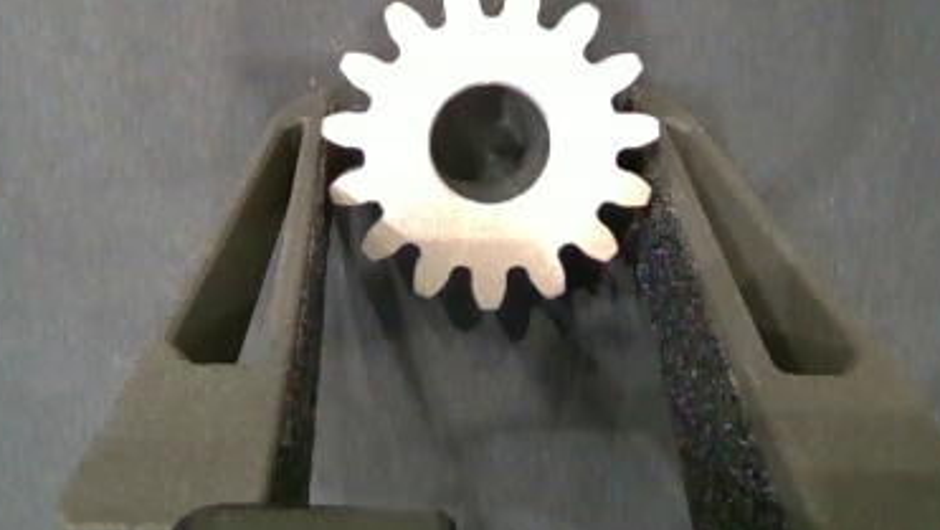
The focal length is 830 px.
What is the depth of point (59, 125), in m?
0.129
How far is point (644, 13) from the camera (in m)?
0.125
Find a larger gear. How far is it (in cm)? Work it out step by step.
Location: (490, 234)
Endpoints: (335, 143), (647, 143)
Apparent span = 647 - 335 = 312 px
Real span ≈ 4.1 cm
Depth = focal length × real span / apparent span = 830 × 4.1 / 312 = 10.9 cm
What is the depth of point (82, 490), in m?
0.066
